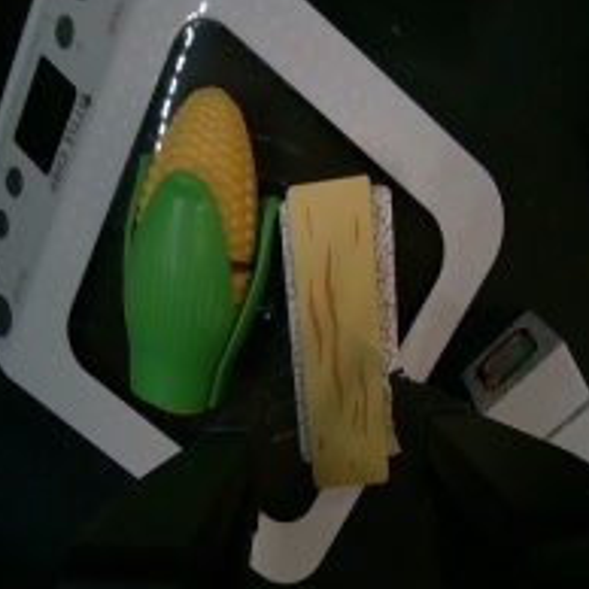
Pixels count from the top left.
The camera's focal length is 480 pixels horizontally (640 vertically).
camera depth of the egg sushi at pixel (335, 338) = 135 millimeters
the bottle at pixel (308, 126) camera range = no bottle in view
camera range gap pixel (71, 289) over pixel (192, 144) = 42 millimeters
